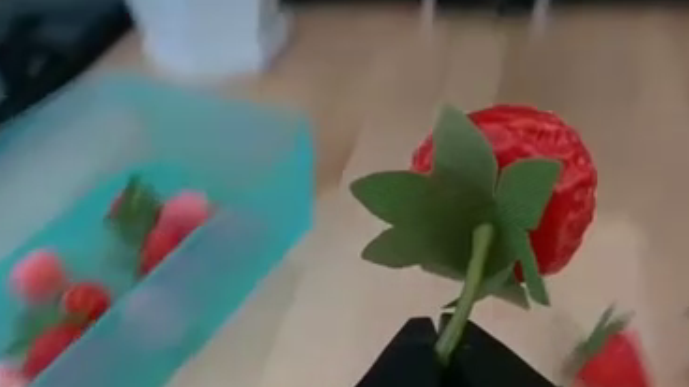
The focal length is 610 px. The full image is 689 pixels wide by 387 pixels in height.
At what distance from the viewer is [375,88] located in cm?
51.6

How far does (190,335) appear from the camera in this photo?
31.1cm

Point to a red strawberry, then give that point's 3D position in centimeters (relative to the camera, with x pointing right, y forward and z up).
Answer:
[519, 184], at (2.9, 9.9, 0.1)

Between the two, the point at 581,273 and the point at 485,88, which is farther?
the point at 485,88

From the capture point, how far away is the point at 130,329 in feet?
0.895

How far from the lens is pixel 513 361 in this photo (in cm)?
8.2

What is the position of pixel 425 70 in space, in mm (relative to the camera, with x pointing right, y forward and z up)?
(71, 530, 106)

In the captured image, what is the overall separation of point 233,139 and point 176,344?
156 mm

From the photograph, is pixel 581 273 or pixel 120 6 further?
pixel 120 6

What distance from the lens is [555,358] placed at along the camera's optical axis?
289 millimetres

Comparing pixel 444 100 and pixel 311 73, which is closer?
pixel 444 100

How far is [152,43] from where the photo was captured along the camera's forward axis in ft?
1.826

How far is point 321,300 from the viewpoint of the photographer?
1.112ft

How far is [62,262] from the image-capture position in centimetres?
39.0

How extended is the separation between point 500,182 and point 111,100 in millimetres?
402

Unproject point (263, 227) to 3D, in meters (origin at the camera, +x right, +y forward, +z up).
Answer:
(-0.045, 0.340, -0.019)

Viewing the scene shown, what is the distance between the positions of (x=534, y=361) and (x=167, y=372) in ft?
0.604

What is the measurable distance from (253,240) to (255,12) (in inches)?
10.76
